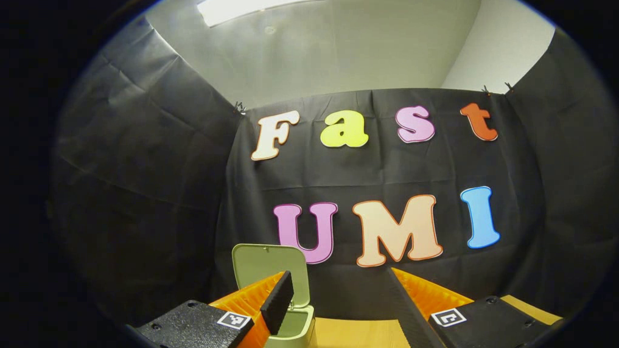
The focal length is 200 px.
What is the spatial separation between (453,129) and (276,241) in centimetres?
105.4

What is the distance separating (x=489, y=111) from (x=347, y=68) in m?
1.72

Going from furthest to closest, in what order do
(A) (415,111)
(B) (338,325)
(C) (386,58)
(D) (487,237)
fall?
(C) (386,58)
(A) (415,111)
(B) (338,325)
(D) (487,237)

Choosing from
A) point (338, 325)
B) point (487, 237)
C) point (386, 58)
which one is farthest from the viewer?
point (386, 58)

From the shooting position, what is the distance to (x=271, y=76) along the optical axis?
7.069 ft

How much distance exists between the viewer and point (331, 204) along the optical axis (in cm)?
80.2

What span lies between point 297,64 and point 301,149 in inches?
65.00

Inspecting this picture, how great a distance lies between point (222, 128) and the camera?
1017mm

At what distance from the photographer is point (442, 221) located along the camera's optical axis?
2.043 feet

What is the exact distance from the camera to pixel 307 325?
298 millimetres

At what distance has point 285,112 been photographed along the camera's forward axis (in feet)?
3.60

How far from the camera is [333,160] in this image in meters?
0.88

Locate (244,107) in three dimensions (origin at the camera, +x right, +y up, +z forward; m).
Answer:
(-0.458, 0.514, 1.228)

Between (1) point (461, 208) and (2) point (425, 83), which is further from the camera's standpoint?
(2) point (425, 83)

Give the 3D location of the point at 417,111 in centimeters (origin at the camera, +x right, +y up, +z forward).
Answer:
(53.2, 37.5, 82.7)

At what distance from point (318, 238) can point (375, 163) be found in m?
0.44

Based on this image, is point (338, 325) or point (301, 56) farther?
point (301, 56)

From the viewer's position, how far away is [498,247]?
46.0 cm

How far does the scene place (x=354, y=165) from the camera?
33.22 inches

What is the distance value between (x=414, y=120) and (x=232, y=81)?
2.38m

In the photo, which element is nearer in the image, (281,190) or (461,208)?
(461,208)

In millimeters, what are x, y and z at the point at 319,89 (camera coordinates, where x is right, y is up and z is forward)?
(99, 1277, 2376)

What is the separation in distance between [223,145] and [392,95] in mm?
985
